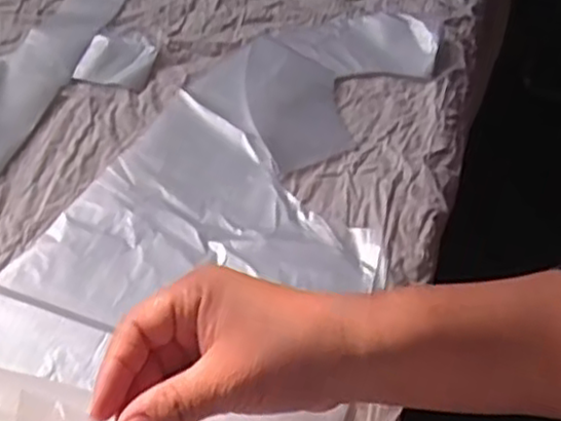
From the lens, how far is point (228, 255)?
45.0cm

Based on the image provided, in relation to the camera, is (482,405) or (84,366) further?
(84,366)

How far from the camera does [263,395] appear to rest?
0.977ft

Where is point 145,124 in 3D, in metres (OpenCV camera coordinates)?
(-0.100, -0.064, 0.526)

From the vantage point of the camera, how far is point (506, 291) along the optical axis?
336 mm

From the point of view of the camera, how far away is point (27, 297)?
41.6 centimetres

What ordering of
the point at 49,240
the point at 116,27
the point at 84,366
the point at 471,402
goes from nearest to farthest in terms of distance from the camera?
the point at 471,402
the point at 84,366
the point at 49,240
the point at 116,27

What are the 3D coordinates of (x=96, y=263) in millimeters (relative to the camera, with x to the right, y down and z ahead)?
(-113, 32, 440)

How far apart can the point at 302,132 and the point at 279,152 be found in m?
0.027

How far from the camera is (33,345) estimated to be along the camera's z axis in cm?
39.7

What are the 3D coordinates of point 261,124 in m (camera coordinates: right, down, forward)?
(-0.014, -0.063, 0.523)

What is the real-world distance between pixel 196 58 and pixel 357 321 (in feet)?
1.100

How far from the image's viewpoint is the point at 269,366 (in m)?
0.295

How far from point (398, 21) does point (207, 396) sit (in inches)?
16.84

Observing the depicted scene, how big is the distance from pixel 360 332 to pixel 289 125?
0.824ft

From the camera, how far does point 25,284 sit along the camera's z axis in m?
0.421

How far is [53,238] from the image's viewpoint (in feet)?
1.461

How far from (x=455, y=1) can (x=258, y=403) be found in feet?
1.659

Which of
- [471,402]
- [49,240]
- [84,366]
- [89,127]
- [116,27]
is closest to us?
[471,402]

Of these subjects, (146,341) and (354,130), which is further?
(354,130)

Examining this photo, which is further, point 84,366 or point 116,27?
point 116,27

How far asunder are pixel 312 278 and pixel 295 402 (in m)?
0.142

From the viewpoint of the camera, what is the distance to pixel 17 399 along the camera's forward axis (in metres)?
0.346
